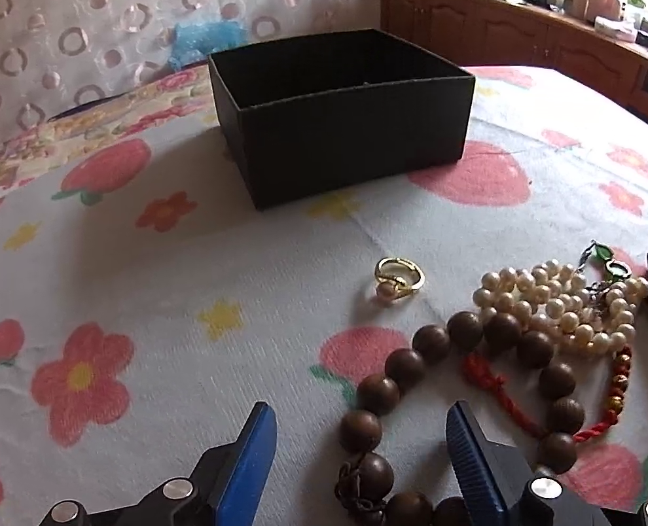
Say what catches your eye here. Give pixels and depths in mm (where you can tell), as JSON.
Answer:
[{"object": "brown wooden bead bracelet", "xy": [403, 369]}, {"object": "gold ring", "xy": [400, 281]}, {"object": "pearl strand", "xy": [547, 304]}, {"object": "open black box", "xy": [351, 127], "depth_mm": 189}, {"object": "wooden cabinet", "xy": [560, 36], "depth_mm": 1085}, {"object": "flowered cloth", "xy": [154, 284], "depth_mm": 174}]

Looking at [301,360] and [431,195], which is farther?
[431,195]

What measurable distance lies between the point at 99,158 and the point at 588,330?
333 mm

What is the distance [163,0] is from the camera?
153.0cm

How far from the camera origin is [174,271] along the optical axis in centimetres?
17.9

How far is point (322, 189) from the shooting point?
8.26 inches

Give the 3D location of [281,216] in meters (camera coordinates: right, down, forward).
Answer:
(-0.022, -0.023, 0.201)

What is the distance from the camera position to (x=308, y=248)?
0.600ft

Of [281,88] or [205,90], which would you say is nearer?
[281,88]

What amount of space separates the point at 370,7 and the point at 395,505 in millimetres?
2395

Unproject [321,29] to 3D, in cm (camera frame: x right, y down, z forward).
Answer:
(-4.4, -126.0, 191.1)

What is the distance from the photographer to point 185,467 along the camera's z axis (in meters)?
0.115

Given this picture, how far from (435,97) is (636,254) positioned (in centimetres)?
13.8

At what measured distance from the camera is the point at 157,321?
0.159 metres

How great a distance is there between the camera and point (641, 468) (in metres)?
0.096

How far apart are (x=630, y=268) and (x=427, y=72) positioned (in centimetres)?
16.5

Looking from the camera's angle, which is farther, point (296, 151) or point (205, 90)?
point (205, 90)

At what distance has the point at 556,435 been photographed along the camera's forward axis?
10.3 centimetres
